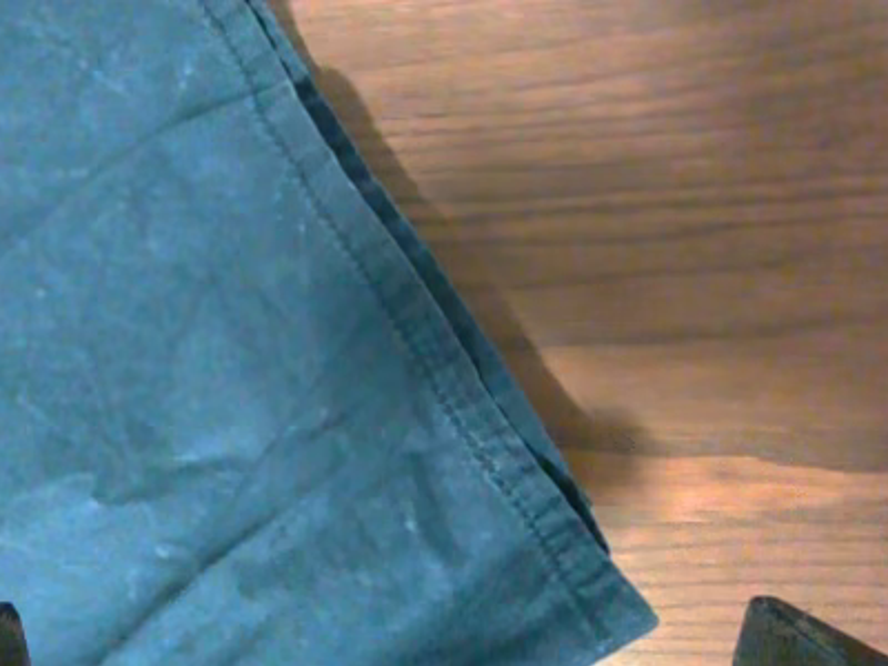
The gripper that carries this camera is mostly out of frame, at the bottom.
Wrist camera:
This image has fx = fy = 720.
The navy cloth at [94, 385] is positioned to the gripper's left.
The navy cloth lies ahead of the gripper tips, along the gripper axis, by 12.3 centimeters.
